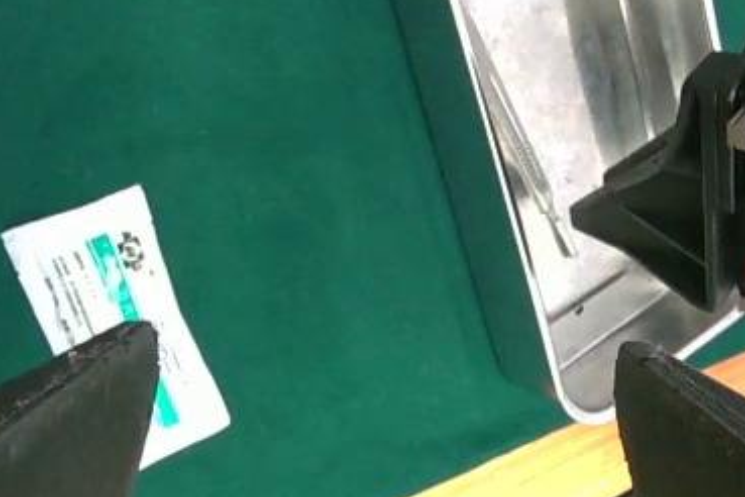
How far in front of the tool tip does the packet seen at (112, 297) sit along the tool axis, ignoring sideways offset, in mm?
75
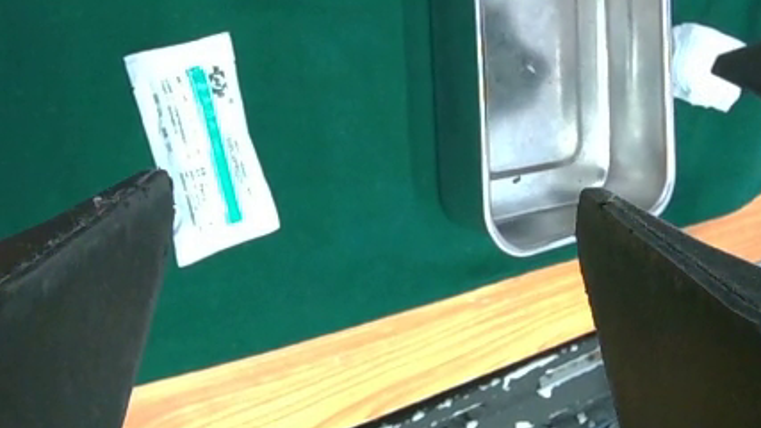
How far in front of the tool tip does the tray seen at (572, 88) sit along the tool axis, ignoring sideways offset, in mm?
216
